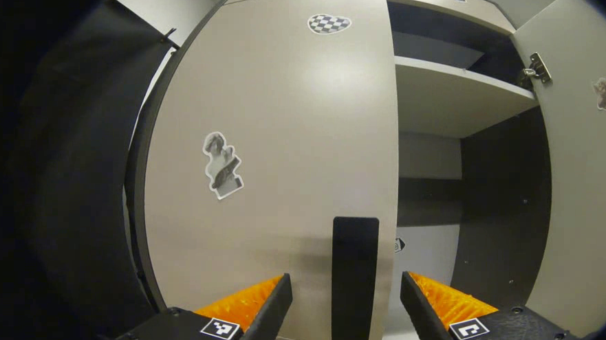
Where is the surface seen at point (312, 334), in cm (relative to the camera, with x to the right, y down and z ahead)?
(-0.3, 16.9, 14.8)

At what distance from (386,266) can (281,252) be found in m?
0.085

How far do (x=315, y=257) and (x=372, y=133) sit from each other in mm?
121

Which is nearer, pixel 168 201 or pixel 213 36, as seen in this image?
pixel 168 201

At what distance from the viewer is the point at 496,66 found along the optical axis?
23.4 cm

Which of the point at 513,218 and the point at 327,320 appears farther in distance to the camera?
the point at 513,218

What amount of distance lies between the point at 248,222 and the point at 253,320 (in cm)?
9.5

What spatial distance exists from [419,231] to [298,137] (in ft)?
1.346

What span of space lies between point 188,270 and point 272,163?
0.145 m

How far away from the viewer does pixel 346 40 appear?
18.6 cm

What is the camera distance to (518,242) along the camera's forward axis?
7.90 inches

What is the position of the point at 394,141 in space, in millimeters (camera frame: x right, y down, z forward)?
(72, -27, 164)

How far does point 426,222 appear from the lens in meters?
0.426

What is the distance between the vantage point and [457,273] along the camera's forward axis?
37.6 cm

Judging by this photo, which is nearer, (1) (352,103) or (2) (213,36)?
(1) (352,103)

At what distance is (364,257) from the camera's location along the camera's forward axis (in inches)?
4.80

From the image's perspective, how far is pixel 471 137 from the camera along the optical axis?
37.6cm

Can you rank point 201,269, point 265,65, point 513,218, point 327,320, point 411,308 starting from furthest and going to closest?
1. point 513,218
2. point 265,65
3. point 201,269
4. point 327,320
5. point 411,308

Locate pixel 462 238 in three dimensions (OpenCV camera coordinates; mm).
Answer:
(362, 183, 387)

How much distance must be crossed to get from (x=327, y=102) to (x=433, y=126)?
31.7cm

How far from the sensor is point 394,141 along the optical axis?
0.164 meters

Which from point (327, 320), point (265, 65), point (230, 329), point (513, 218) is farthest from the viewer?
point (513, 218)

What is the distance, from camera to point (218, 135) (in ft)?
0.610
